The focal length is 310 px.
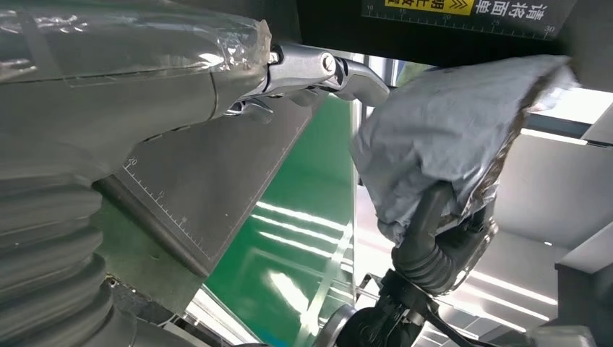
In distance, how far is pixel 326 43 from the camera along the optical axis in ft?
1.45

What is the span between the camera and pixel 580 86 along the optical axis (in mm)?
341
